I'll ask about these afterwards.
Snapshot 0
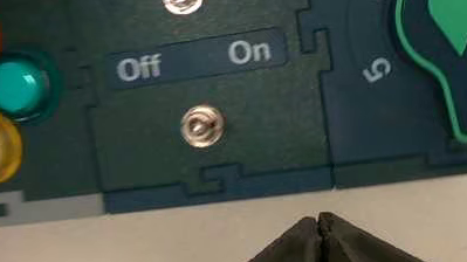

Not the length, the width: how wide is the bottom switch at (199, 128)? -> 0.018 m.
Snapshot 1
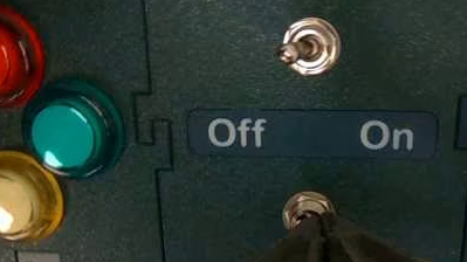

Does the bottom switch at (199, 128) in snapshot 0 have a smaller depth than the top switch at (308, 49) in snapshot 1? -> No.
